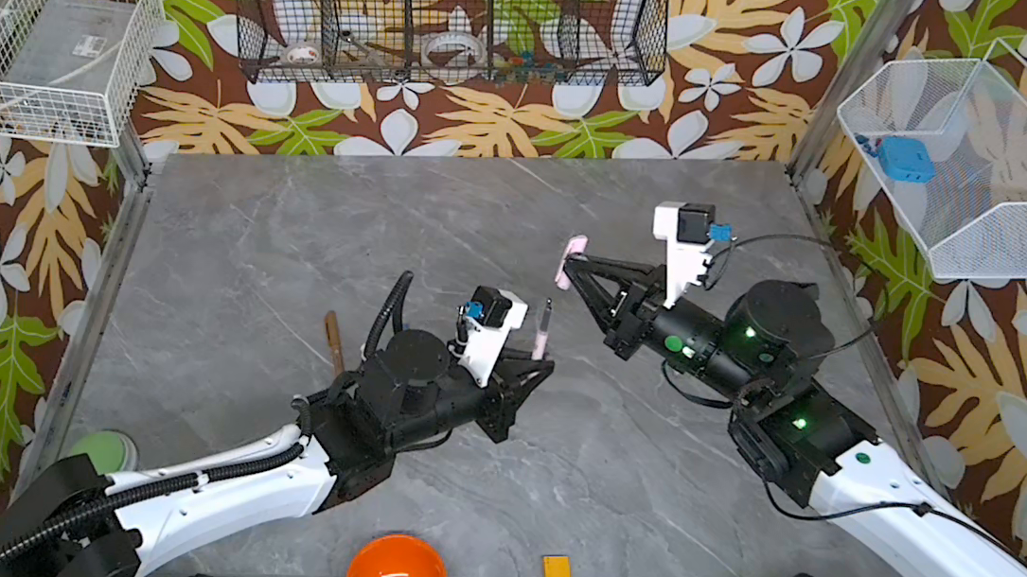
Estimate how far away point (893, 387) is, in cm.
101.4
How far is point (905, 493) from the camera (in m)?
0.502
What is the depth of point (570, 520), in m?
0.858
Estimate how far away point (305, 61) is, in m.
0.974
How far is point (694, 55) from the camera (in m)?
1.091
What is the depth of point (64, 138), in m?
0.835
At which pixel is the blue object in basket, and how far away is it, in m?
(903, 158), 0.869 m
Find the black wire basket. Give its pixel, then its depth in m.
(331, 5), 0.984 m
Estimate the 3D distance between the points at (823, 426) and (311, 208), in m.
0.839
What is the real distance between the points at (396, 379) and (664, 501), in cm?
48.0
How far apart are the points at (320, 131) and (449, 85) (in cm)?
24.4
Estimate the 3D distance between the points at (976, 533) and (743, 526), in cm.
40.8
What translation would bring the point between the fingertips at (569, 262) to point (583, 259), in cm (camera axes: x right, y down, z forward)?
1.3, -0.3, -0.5
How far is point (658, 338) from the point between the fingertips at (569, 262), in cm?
11.4
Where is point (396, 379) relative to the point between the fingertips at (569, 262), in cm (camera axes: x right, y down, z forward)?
-16.6, 9.4, -11.0
